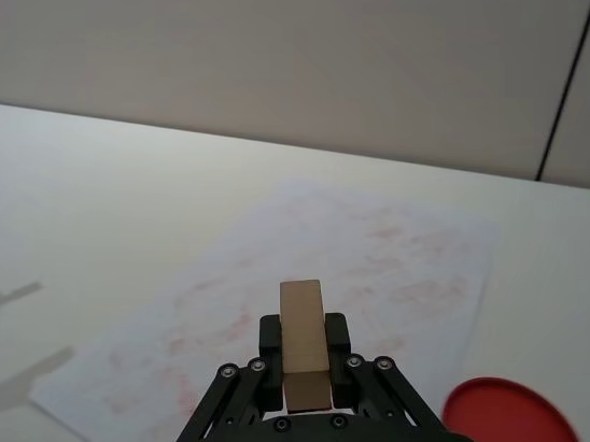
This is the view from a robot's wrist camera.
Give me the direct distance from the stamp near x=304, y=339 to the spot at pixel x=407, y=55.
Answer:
33.9 centimetres
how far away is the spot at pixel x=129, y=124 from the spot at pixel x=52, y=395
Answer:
43.7 centimetres
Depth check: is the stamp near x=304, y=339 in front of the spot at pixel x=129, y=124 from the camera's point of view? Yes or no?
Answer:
yes
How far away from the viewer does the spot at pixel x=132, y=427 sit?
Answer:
22.6 centimetres
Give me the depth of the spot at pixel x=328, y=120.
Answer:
48.2 centimetres
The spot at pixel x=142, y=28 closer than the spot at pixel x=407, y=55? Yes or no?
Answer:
no
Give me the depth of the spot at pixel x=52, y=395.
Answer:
24.3 centimetres
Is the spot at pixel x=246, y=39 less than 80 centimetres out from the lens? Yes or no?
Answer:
yes
